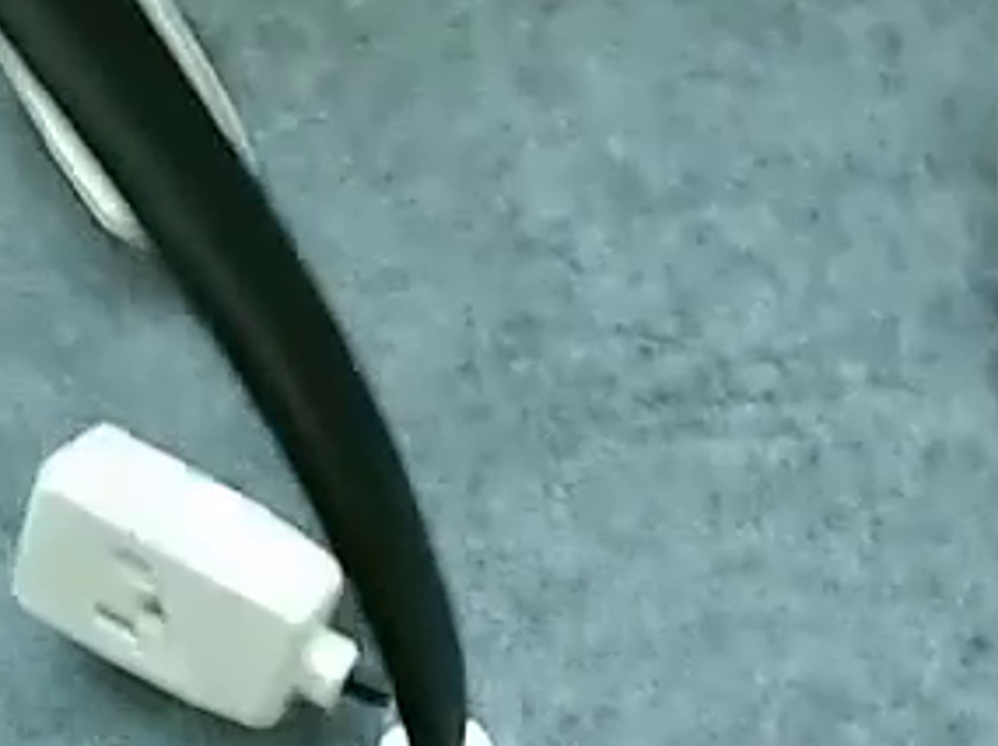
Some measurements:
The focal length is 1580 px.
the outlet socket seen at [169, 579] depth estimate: 249mm
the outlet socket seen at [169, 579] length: 54mm
